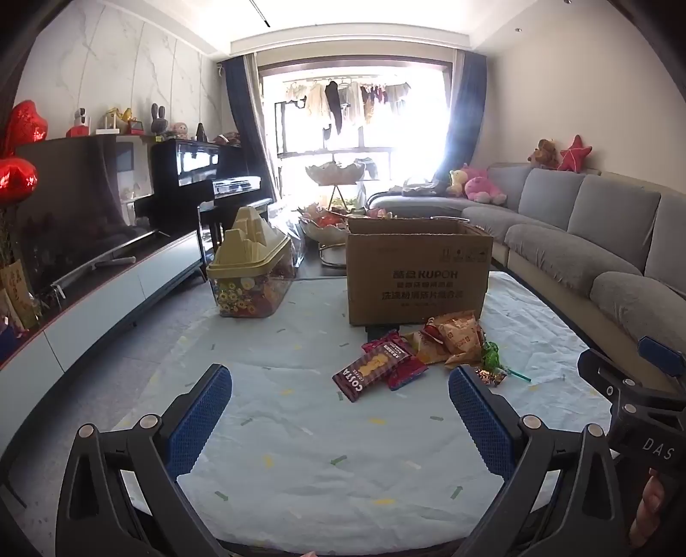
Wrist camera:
**Would a sleeve tailored to the cardboard box located at (x=410, y=269) be too loose on the maroon Costa Coffee biscuit packet located at (x=382, y=358)? Answer in JSON.**
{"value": "yes"}

**Which word should not go in the gap of 'in real life, the maroon Costa Coffee biscuit packet located at (x=382, y=358) is ___ than the cardboard box located at (x=410, y=269)', bigger or smaller? Answer in JSON.**
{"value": "bigger"}

